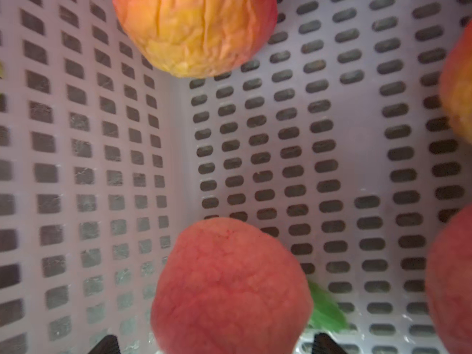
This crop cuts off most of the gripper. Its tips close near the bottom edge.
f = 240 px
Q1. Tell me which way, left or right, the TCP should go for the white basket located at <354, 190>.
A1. right

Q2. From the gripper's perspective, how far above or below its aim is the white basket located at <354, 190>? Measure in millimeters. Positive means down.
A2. -43

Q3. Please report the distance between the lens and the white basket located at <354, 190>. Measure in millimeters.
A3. 119

